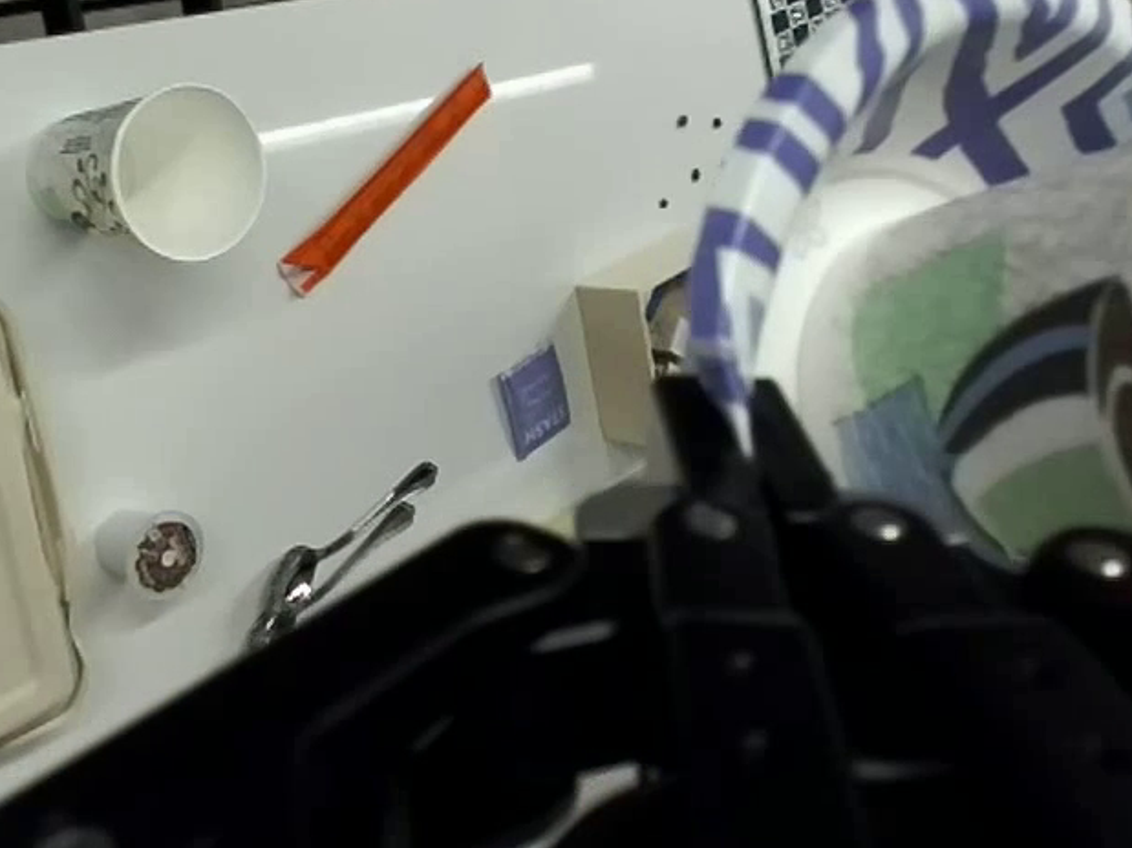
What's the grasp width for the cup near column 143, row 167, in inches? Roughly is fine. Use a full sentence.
To grasp the cup near column 143, row 167, the gripper must open about 3in.
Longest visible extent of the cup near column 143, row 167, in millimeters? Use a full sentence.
A ruler laid along the cup near column 143, row 167 would read about 130mm.
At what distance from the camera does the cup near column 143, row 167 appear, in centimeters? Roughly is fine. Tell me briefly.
The depth of the cup near column 143, row 167 is 66cm.
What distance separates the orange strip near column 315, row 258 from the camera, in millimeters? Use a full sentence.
The distance from the camera to the orange strip near column 315, row 258 is 861mm.
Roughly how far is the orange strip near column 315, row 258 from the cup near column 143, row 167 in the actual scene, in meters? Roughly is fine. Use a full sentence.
The distance separating the orange strip near column 315, row 258 and the cup near column 143, row 167 is roughly 0.22m.
